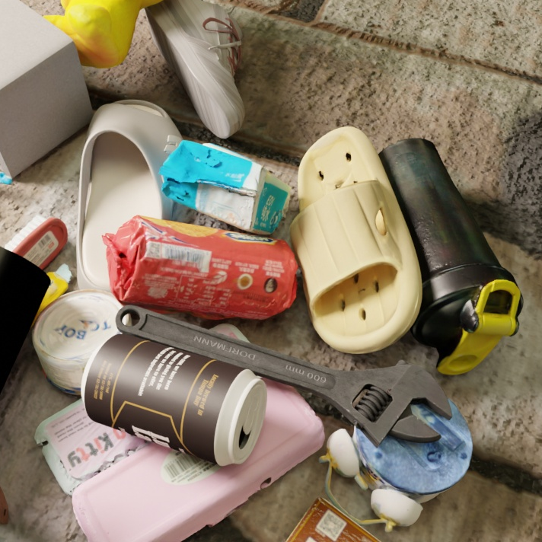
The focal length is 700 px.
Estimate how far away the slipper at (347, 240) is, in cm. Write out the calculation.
Edges: (324, 134), (380, 350)
Physical size across the view ≈ 20.3 cm
Apparent size = √((380 − 324)² + (350 − 134)²) = 223 px
Distance from the camera = focal length × physical size ÷ apparent size = 700 × 20.3 ÷ 223 = 63.7 cm
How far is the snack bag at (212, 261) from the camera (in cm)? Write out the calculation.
Edges: (105, 255), (297, 288)
Physical size across the view ≈ 17.0 cm
Apparent size = √((297 − 105)² + (288 − 255)²) = 195 px
Distance from the camera = focal length × physical size ÷ apparent size = 700 × 17.0 ÷ 195 = 61.0 cm
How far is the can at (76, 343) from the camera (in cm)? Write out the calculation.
Edges: (110, 293), (53, 384)
Physical size across the view ≈ 9.2 cm
Apparent size = √((110 − 53)² + (384 − 293)²) = 107 px
Distance from the camera = focal length × physical size ÷ apparent size = 700 × 9.2 ÷ 107 = 60.2 cm
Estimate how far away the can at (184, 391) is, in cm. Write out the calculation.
Edges: (86, 368), (262, 426)
Physical size across the view ≈ 14.0 cm
Apparent size = √((262 − 86)² + (426 − 368)²) = 185 px
Distance from the camera = focal length × physical size ÷ apparent size = 700 × 14.0 ÷ 185 = 53.0 cm
